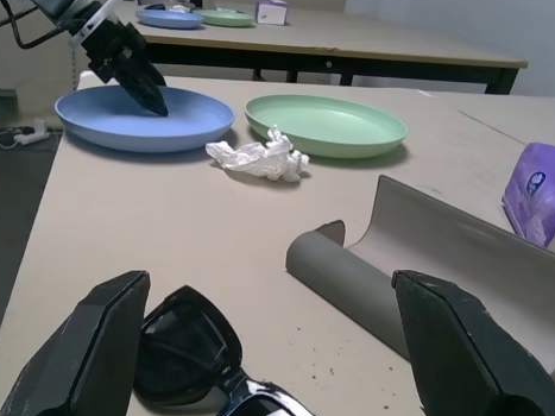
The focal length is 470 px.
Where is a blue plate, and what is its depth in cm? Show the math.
Location: (166, 19)
Edge pixels: (136, 16), (201, 22)
Span in pixels = √((201 − 136)² + (22 − 16)²) = 65 px
Real span ≈ 17.9 cm
Distance = focal length × real span / span in pixels = 470 × 17.9 / 65 = 129.4 cm
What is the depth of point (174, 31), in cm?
121.6
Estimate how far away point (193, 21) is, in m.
1.245
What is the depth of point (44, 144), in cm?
244.9
